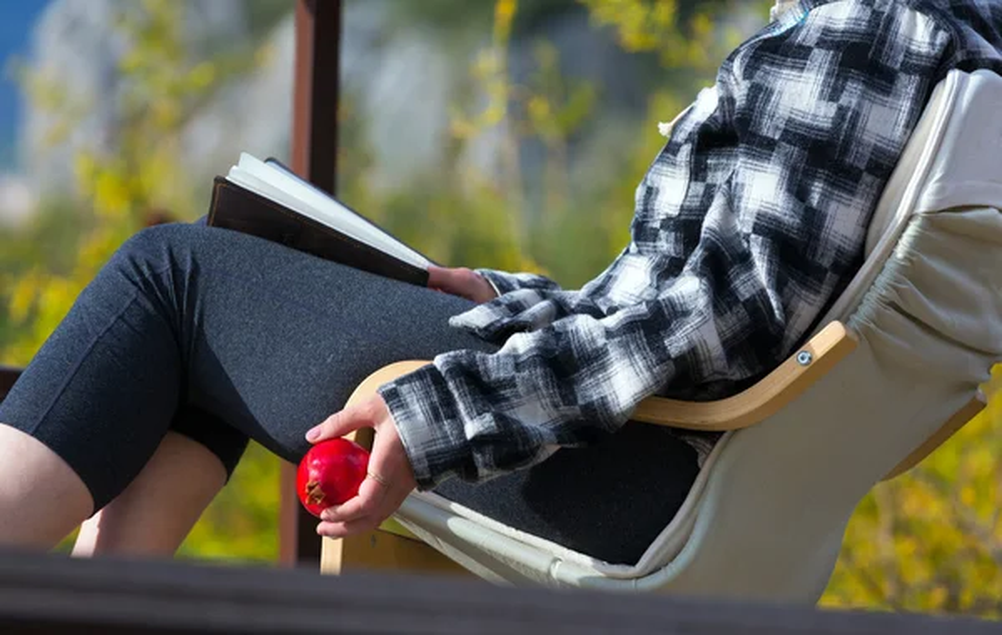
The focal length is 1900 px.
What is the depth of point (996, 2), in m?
1.771
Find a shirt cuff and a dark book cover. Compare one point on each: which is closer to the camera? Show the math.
Shirt cuff: pixel (430, 426), depth ~ 160.4 cm
Dark book cover: pixel (301, 233), depth ~ 178.4 cm
Compare the depths: 160.4 < 178.4
Closer: shirt cuff
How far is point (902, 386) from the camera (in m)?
1.679
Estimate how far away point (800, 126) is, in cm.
166.3
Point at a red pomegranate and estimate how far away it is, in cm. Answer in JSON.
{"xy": [331, 473], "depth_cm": 157.9}
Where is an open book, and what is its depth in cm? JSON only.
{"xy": [308, 221], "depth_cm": 177.6}
